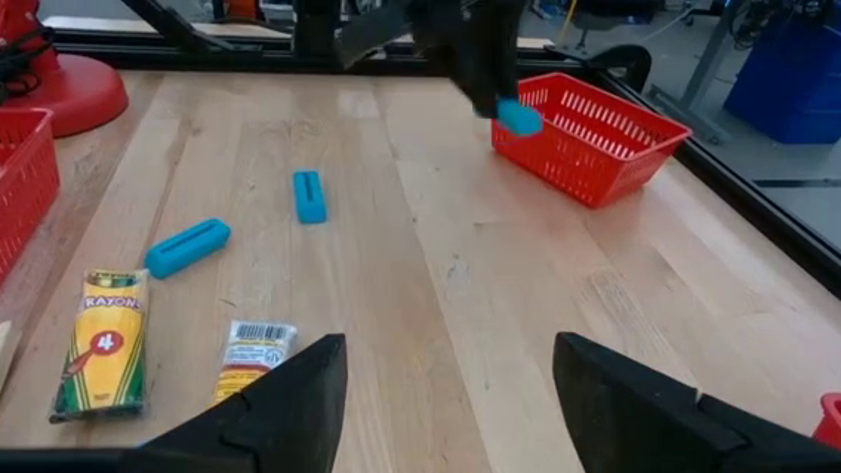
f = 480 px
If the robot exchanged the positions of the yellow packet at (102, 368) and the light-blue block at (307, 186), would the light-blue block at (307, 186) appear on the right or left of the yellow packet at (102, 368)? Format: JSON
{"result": "left"}
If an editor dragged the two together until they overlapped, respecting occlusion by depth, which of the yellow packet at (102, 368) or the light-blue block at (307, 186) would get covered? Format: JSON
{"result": "the light-blue block"}
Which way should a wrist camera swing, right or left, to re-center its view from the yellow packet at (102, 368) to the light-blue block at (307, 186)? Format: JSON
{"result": "right"}
